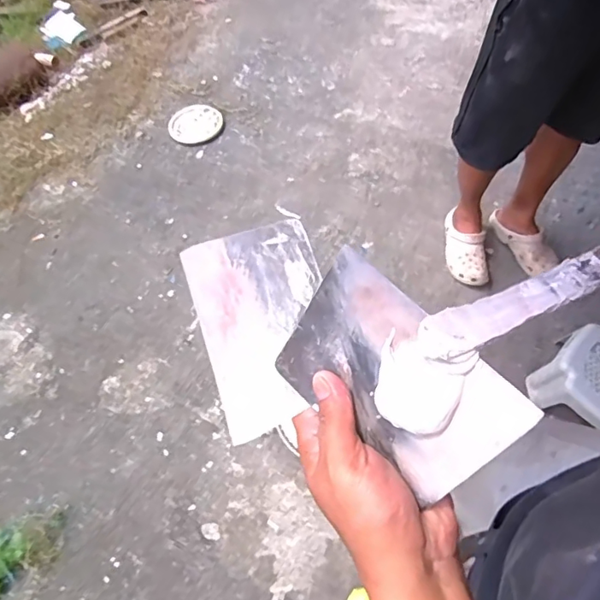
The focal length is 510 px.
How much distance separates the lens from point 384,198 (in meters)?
1.758

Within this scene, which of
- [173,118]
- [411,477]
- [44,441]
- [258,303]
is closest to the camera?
[411,477]

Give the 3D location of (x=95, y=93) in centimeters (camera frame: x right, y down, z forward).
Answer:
(-86.1, -86.8, 214.9)

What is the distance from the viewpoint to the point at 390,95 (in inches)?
81.28

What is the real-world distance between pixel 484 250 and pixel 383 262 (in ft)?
1.051

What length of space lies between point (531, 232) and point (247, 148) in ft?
3.439

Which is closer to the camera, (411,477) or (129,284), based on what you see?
(411,477)

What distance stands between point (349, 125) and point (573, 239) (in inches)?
36.26

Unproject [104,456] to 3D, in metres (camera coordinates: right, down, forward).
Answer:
(-0.514, 0.413, 1.345)

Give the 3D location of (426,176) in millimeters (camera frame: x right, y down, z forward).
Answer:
(455, -443, 1834)

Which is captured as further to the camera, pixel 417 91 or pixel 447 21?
pixel 447 21

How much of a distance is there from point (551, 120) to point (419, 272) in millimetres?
588

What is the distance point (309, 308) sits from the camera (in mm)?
329

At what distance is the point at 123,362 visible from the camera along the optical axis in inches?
58.52

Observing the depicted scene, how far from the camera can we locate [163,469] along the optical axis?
132.8 cm

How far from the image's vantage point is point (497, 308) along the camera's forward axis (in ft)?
0.913

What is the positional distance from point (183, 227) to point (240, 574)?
3.579 ft

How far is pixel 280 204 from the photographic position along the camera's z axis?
1.776m

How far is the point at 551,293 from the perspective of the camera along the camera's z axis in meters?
0.287

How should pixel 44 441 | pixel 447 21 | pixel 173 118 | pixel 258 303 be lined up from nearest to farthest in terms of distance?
pixel 258 303 → pixel 44 441 → pixel 173 118 → pixel 447 21

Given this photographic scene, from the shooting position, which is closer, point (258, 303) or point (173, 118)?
point (258, 303)

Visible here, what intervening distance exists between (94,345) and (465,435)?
4.718 ft

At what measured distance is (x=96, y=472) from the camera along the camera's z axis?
4.347 ft
